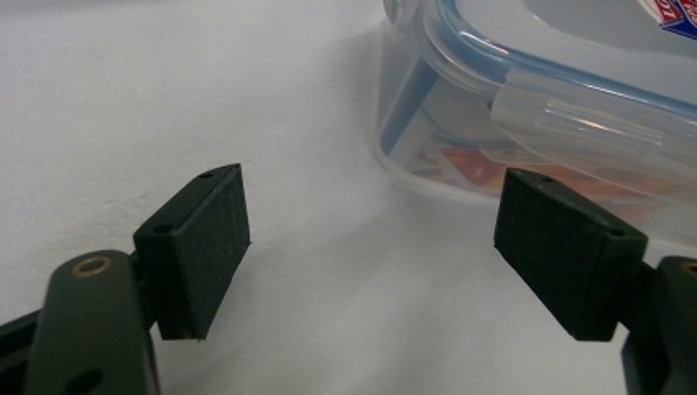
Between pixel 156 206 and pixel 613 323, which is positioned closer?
pixel 613 323

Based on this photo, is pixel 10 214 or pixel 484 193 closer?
pixel 10 214

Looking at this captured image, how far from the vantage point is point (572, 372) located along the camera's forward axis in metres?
0.124

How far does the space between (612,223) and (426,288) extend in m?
0.064

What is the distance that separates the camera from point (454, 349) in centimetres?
11.7

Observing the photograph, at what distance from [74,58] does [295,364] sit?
0.138 m

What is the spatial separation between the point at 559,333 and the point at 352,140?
0.107 meters

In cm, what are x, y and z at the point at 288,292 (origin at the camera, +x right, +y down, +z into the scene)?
(-1.9, 3.0, 11.3)

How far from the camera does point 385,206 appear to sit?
13.8 cm

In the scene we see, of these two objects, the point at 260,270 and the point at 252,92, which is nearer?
the point at 260,270

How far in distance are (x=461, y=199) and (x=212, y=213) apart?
0.340 feet

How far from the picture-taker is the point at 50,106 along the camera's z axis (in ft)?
0.403

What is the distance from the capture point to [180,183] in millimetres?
121

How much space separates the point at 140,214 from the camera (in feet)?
0.371

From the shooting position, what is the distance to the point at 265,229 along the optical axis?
0.398 ft

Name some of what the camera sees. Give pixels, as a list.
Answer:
- box [558,106]

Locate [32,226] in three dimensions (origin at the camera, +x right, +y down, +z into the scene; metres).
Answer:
(-0.093, 0.008, 0.104)

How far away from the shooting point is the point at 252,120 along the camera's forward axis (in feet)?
0.463
